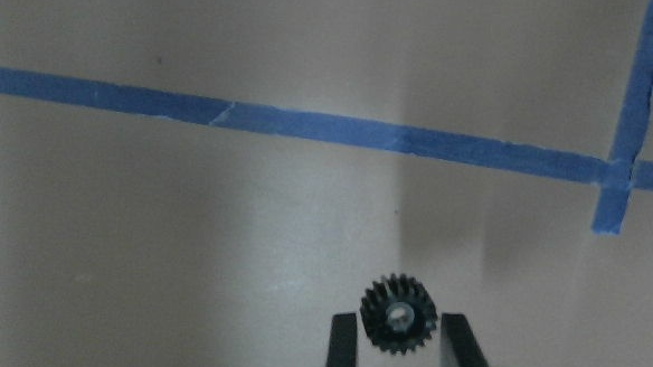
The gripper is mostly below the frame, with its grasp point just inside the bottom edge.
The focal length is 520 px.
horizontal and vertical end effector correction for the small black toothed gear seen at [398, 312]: Left: 0 cm, then up: 1 cm
